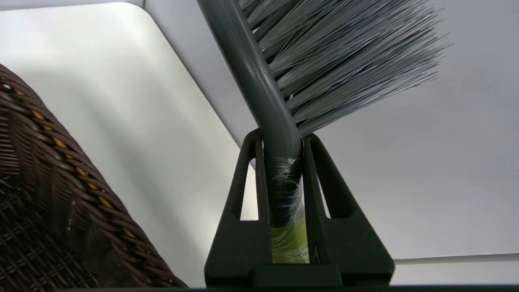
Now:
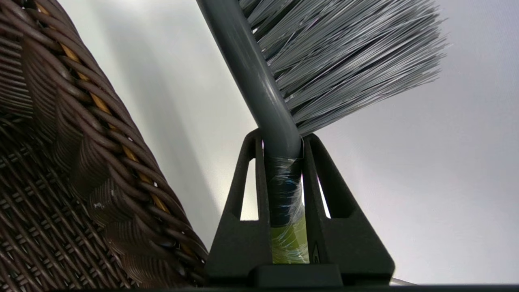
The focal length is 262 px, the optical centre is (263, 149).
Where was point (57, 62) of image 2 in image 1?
[29, 121]
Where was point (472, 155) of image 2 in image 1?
[364, 142]
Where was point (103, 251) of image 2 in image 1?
[81, 273]
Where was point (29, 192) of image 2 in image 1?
[17, 231]
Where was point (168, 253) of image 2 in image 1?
[115, 237]
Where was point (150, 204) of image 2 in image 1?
[99, 204]
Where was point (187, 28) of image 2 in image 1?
[143, 90]
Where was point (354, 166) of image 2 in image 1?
hidden
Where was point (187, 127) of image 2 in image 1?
[150, 166]
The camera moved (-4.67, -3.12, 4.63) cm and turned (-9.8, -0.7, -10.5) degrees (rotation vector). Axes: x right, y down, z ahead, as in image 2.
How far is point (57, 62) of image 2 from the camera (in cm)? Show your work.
Match in image 1: (29, 121)
Lens distortion: small
Without the rotation = (29, 121) rotated by (9.8, 0.7, 10.5) degrees = (37, 31)
Disparity in y = 31 - 62 = -31 px
Pixels from centre = 31 - 149 = -118 px
Depth = (focal length × move down - pixels from centre × move ahead) / disparity = (262 × (-3.12) - (-118) × 4.63) / (-31) = (-817.44 - (-546.34)) / (-31) = -271.1 / (-31) = 8.7 cm
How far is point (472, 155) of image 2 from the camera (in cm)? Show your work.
Match in image 1: (364, 142)
Lens distortion: small
Without the rotation = (364, 142) rotated by (9.8, 0.7, 10.5) degrees = (373, 116)
Disparity in x = 373 - 472 = -99 px
Pixels from centre = 373 - 263 = 110 px
Depth = (focal length × move right - pixels from centre × move ahead) / disparity = (262 × (-4.67) - 110 × 4.63) / (-99) = (-1223.54 - 509.3) / (-99) = -1732.84 / (-99) = 17.5 cm
